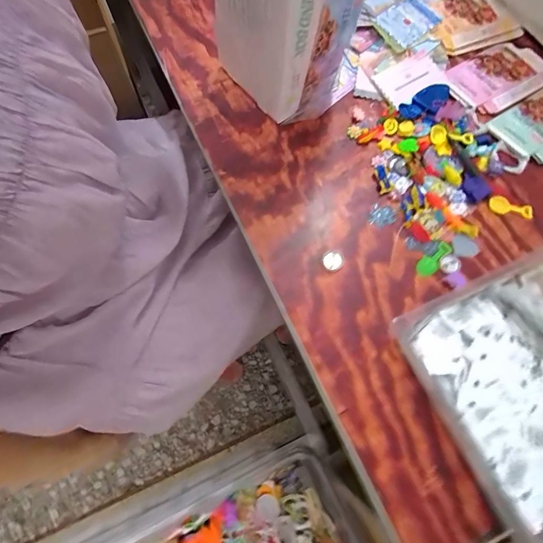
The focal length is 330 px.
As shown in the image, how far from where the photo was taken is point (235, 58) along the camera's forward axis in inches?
15.86

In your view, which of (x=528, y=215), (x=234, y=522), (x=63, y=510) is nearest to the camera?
(x=528, y=215)

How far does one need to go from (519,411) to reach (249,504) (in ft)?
1.335

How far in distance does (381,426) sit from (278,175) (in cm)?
29.4

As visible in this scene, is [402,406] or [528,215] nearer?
[402,406]

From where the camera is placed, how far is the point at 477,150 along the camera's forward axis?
0.407m

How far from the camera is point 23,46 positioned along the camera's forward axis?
0.182 metres

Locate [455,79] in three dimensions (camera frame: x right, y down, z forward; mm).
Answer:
(249, -260, 461)

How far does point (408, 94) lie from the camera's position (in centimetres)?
44.1

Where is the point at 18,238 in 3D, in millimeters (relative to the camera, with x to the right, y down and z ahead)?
(-136, -18, 172)

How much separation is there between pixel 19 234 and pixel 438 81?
1.663 feet

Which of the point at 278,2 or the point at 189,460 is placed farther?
the point at 189,460

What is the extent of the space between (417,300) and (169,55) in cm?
45.8

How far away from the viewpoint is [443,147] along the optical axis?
412 millimetres

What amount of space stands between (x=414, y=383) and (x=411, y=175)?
0.236m

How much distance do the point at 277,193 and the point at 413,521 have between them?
351 millimetres

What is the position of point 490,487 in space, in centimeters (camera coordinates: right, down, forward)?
(18.0, 17.7, 27.4)

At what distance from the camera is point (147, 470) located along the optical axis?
82.1cm

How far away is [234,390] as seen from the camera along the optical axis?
0.897 meters

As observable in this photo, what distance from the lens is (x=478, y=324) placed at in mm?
315

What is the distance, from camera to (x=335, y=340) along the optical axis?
340 millimetres

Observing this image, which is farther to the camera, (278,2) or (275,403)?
(275,403)

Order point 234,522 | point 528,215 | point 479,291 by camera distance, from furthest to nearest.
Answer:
point 234,522 → point 528,215 → point 479,291
